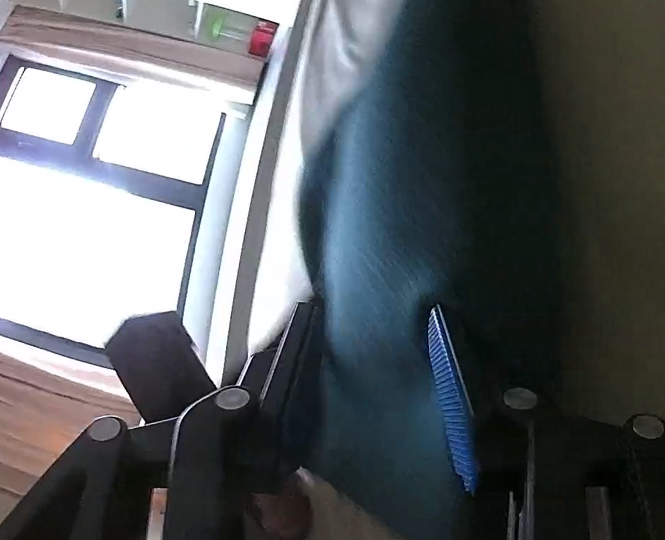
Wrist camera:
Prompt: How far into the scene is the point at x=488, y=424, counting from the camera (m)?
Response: I'd say 0.08 m.

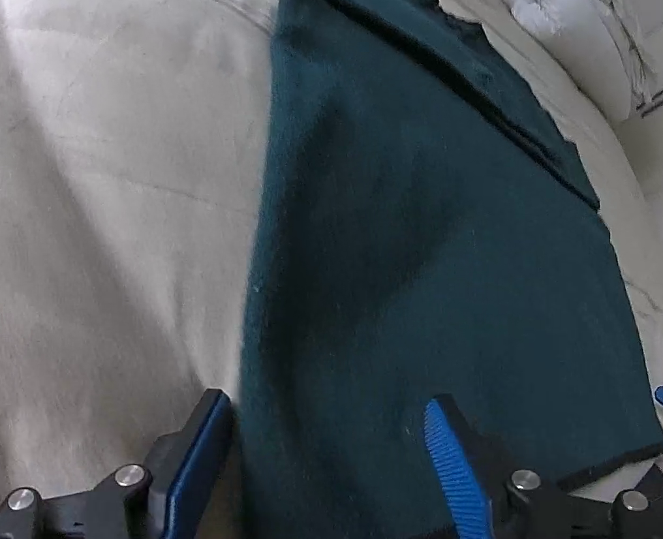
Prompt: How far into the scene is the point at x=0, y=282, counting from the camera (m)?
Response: I'd say 0.09 m.

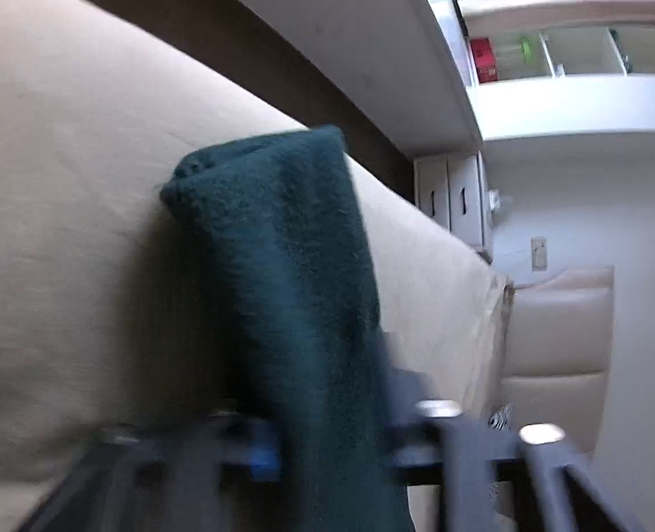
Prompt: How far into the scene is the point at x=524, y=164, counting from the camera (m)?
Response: I'd say 2.08 m.

